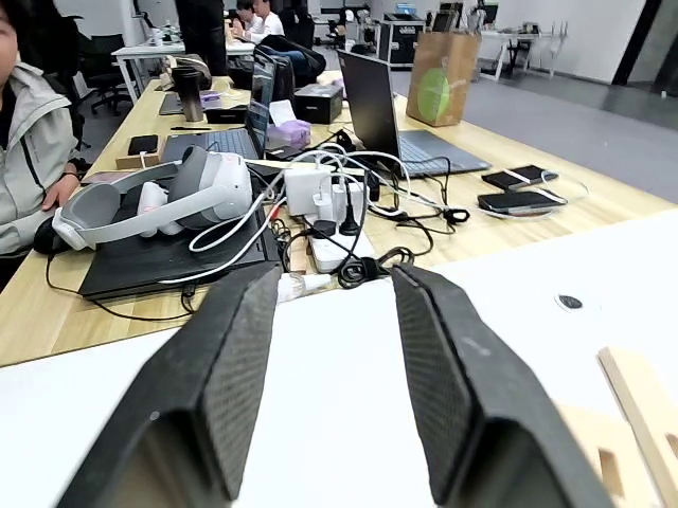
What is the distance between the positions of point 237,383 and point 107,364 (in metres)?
0.368

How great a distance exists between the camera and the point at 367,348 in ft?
1.201

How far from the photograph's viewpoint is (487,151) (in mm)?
939

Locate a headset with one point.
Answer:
[159,200]

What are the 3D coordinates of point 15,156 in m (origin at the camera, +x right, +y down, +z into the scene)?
(-0.715, -0.235, 0.701)

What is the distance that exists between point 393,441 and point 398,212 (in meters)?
0.415

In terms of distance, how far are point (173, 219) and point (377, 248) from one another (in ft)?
1.044

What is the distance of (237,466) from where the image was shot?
0.219 ft

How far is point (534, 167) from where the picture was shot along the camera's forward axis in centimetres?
79.5

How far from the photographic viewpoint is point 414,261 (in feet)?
1.679

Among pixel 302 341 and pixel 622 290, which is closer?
pixel 302 341

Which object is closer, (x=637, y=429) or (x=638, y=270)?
(x=637, y=429)

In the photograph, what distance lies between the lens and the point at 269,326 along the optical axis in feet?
0.295

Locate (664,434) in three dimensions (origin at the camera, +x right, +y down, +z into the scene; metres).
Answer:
(0.282, 0.149, 0.272)

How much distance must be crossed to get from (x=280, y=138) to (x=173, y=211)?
52.2cm

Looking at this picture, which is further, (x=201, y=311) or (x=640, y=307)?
(x=640, y=307)

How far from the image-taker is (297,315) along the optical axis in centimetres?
40.3

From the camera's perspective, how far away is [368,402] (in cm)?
31.5
